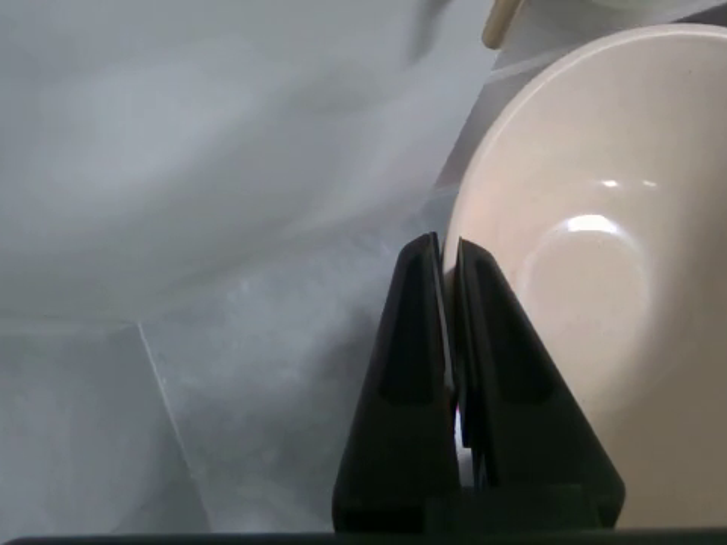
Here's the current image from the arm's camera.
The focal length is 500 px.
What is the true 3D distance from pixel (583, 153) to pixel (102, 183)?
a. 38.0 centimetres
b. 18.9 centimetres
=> b
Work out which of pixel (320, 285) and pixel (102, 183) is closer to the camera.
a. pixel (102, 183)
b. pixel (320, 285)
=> a
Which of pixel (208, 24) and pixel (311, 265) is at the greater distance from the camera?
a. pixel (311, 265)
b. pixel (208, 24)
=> a
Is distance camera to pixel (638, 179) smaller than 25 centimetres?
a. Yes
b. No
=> a
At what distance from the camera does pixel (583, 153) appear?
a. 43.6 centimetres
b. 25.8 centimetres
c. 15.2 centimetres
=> c
